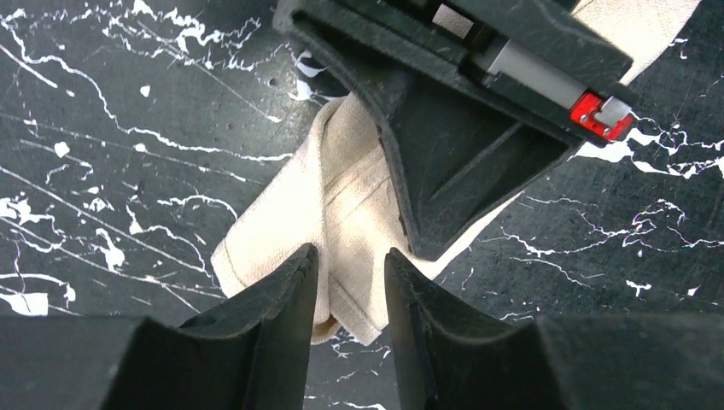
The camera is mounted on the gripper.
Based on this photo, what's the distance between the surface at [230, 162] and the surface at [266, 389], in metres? About 0.137 m
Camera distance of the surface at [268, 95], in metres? About 0.177 m
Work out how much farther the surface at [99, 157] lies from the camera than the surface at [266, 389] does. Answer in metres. About 0.111 m
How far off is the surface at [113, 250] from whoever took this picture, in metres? About 0.182 m
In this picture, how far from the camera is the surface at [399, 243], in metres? About 0.171 m
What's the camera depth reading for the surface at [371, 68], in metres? About 0.103 m
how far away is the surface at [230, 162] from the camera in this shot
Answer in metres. About 0.181 m
